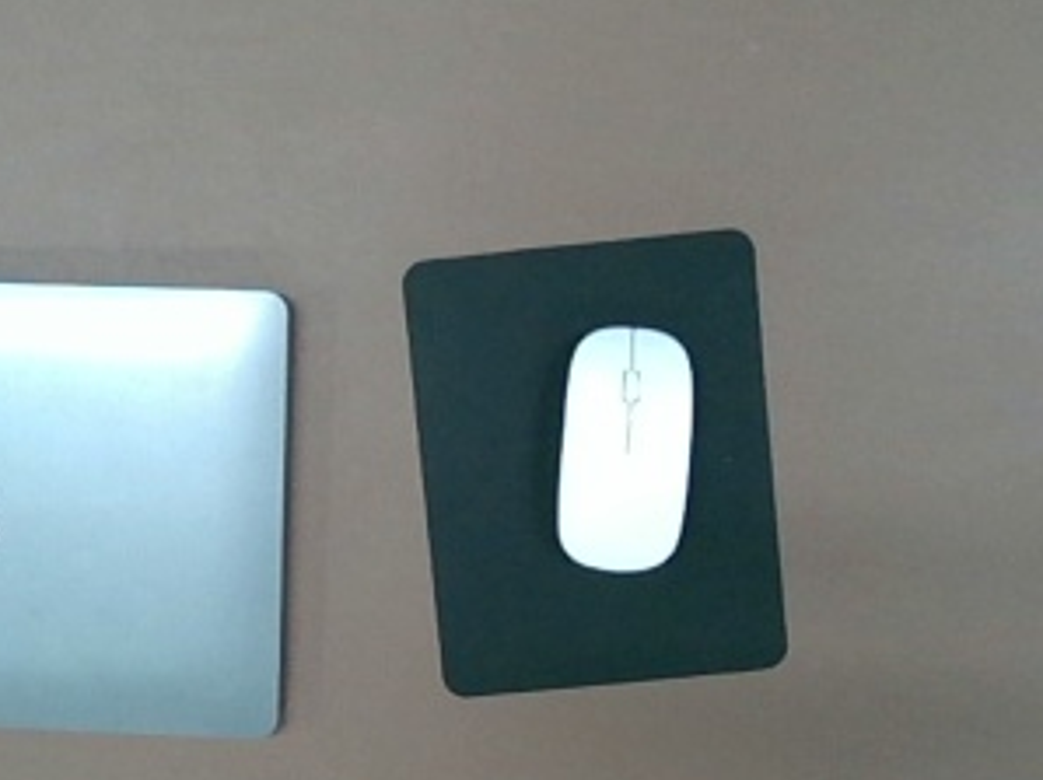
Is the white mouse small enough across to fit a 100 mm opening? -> yes
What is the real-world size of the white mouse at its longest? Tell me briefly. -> I make the white mouse about 112 mm.
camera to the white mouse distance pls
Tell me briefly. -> Somewhere near 611 mm.
